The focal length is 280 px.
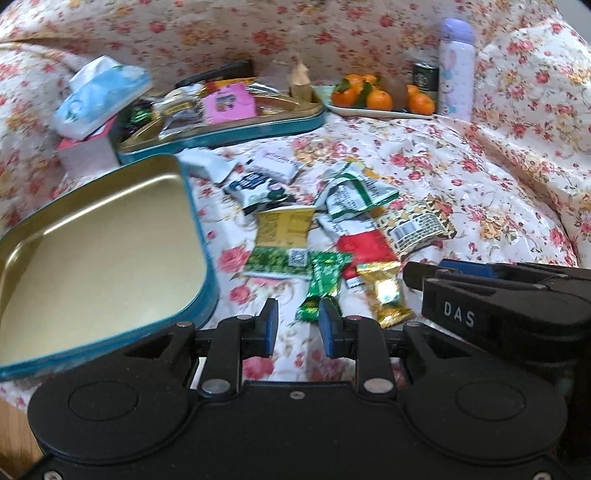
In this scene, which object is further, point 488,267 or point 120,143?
point 120,143

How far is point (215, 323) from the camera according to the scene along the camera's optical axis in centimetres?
19.0

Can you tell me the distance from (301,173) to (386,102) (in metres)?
0.197

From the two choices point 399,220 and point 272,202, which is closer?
point 399,220

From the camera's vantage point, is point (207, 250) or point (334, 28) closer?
point (207, 250)

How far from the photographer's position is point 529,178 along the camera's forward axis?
28.1 centimetres

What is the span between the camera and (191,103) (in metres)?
0.314

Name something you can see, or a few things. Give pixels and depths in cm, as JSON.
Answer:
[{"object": "empty tin", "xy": [92, 255], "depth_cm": 22.7}]

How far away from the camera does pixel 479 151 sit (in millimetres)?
329

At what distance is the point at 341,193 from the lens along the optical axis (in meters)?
0.231

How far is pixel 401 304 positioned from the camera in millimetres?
186

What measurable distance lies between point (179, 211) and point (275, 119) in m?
0.171

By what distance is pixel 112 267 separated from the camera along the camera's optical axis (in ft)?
0.720

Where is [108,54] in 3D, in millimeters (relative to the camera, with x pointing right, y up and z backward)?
(-340, 333, -316)

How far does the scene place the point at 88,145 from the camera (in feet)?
0.926

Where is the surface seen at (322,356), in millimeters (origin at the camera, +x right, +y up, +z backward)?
(16, -77, -174)

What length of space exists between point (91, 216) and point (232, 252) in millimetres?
199

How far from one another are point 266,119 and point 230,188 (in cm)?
13.0
